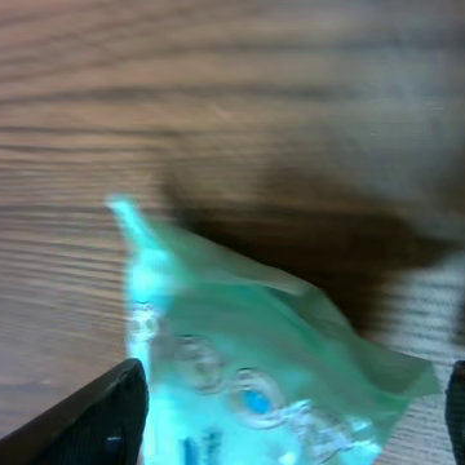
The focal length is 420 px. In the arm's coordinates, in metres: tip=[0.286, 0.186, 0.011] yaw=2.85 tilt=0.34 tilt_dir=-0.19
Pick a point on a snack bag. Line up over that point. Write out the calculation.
Snack bag: pixel (282, 393)
Where the gripper would land: (293, 384)
Error right in the image: about -0.001 m
Error up in the image: about 0.002 m
Image right, in the arm's axes = (cos(yaw), sin(yaw)) = (cos(2.85), sin(2.85)) = (-0.958, 0.287)
Image up, in the arm's axes = (-sin(yaw), cos(yaw)) = (-0.287, -0.958)
Move = error right * image right + error up * image up = -0.001 * (-0.958, 0.287) + 0.002 * (-0.287, -0.958) = (0.000, -0.002) m
Target = tip + move = (0.286, 0.186) + (0.000, -0.002) = (0.286, 0.184) m
Distance to move = sqrt(0.000^2 + (-0.002)^2) = 0.002 m
Lined up before the move (within 0.02 m)? 0.002 < 0.02, so yes
